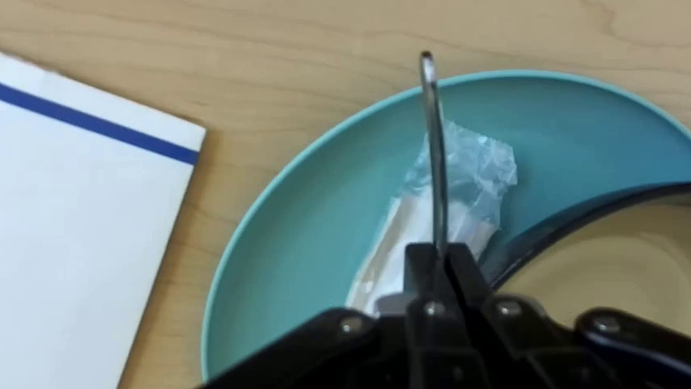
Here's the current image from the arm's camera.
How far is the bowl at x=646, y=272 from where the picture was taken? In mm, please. 281 mm
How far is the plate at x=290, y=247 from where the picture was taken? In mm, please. 262 mm
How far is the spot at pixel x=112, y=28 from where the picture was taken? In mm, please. 224 mm
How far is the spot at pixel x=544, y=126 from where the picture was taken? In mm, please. 256 mm
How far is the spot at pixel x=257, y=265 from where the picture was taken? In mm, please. 258 mm
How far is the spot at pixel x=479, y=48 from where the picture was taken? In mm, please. 250 mm
